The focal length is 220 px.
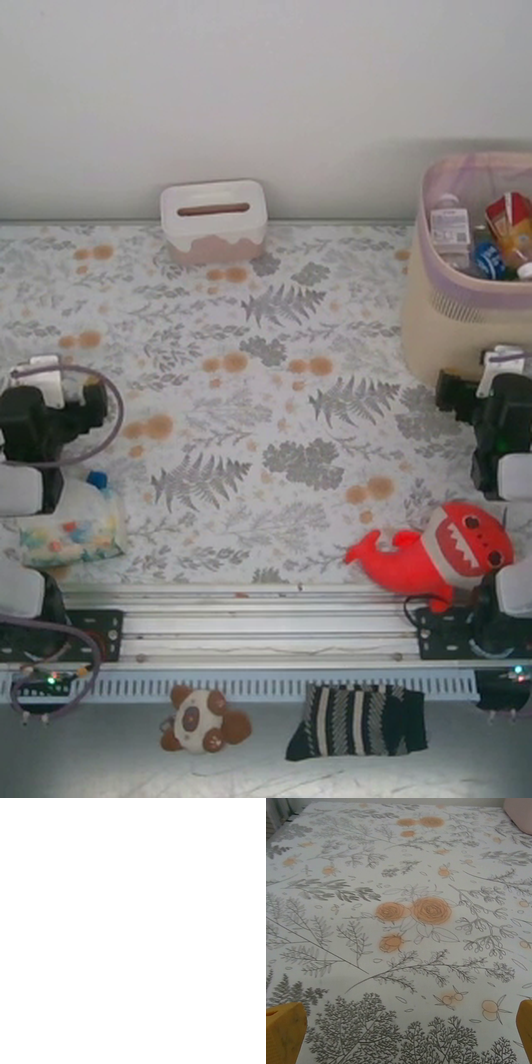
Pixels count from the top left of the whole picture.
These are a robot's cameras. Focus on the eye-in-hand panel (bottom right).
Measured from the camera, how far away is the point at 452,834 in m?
0.320

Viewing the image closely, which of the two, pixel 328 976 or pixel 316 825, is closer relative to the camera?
pixel 328 976

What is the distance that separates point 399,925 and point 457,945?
5.6 centimetres

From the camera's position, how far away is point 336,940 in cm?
19.7

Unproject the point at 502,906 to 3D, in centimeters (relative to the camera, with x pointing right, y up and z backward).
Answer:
(10.7, 2.5, -21.9)

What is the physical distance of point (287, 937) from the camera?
0.661ft

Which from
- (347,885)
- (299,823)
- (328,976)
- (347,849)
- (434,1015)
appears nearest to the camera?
(434,1015)

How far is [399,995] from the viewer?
0.162 meters

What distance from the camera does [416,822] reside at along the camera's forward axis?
0.349m

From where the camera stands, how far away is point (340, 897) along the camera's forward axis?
0.235 metres

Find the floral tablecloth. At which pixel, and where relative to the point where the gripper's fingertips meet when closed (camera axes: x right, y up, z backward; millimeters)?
(414, 908), offset (11, 57, -127)

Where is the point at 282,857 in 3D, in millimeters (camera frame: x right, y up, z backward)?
(-153, 97, -290)

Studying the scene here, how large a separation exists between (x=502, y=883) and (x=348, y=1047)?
0.224 m

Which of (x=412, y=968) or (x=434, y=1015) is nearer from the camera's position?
(x=434, y=1015)

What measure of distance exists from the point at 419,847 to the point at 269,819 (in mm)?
311

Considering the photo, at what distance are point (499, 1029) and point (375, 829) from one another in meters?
0.310

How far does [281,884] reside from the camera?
0.252 meters

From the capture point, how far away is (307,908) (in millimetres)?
225
